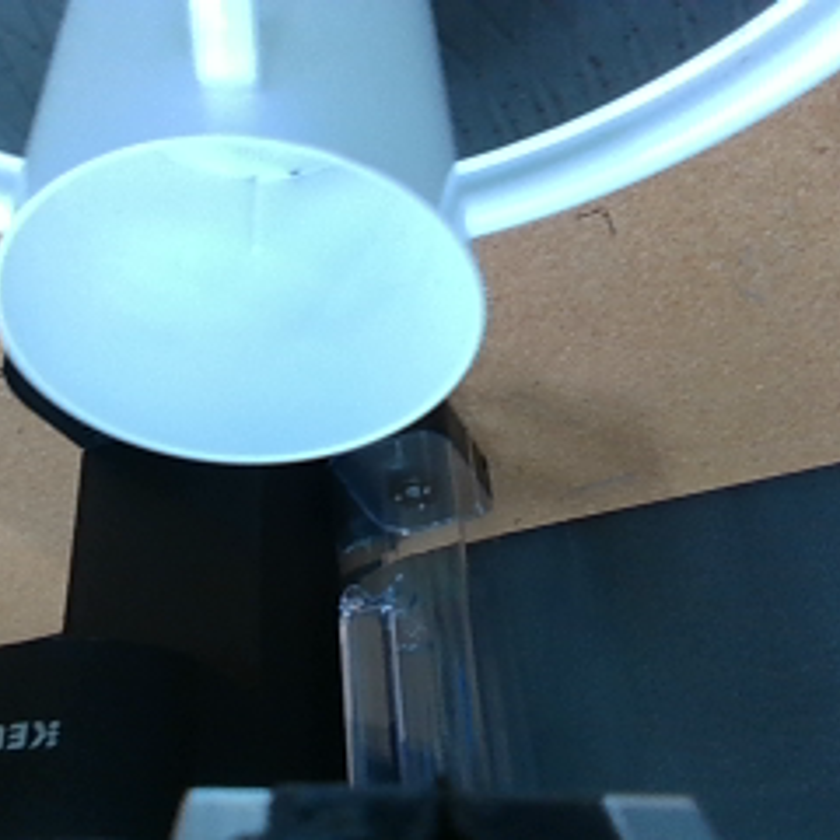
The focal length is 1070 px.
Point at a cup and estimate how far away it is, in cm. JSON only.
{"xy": [236, 278], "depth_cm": 21.0}
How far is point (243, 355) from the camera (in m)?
0.200
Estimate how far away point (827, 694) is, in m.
0.651
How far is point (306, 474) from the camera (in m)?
0.612
